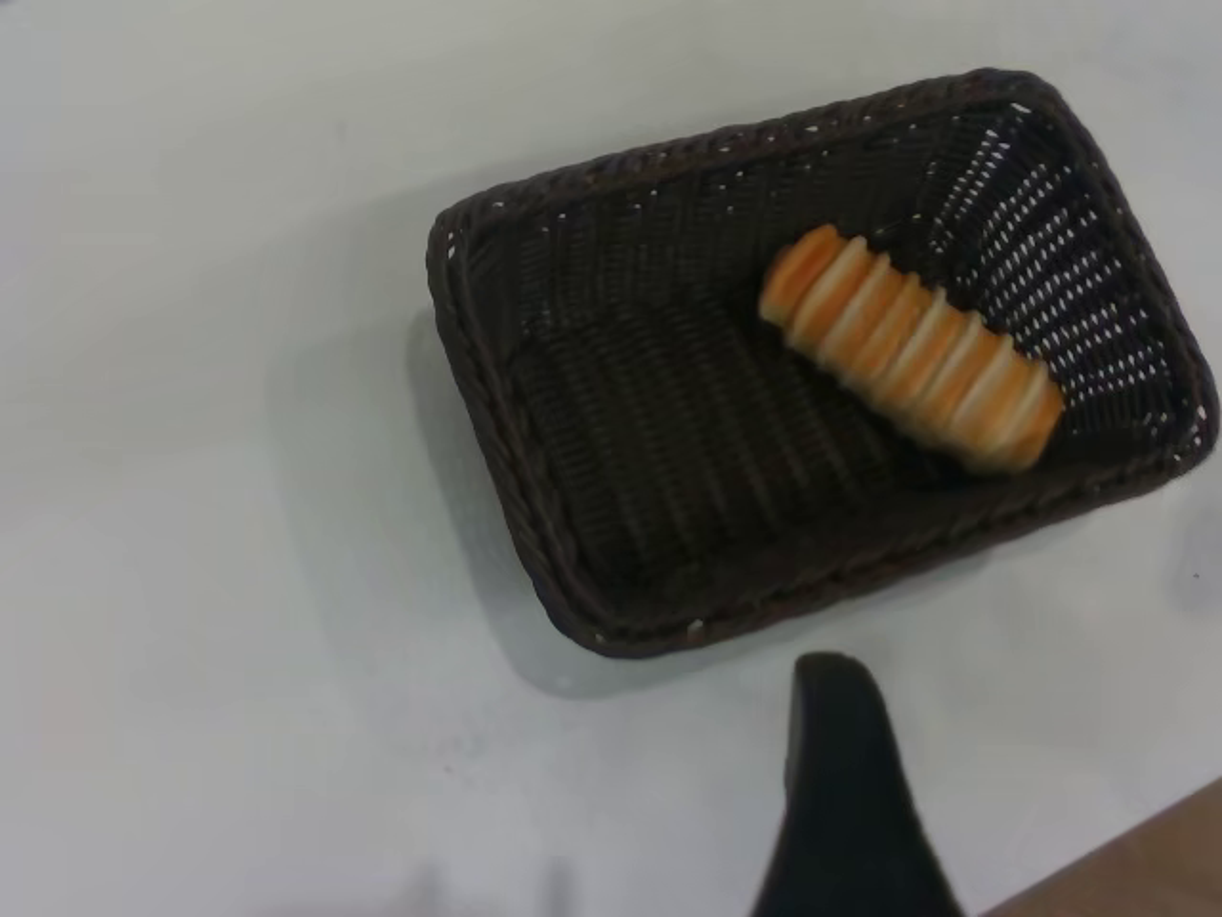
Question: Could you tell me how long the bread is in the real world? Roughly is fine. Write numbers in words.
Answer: one hundred forty-six millimetres

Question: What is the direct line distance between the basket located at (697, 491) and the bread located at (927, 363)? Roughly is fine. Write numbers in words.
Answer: one hundred sixteen millimetres

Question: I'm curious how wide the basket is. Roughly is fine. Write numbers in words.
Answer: one hundred ninety-nine millimetres

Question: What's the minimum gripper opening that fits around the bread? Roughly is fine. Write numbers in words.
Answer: fifty-six millimetres

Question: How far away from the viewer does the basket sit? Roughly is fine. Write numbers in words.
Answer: five hundred thirty-two millimetres

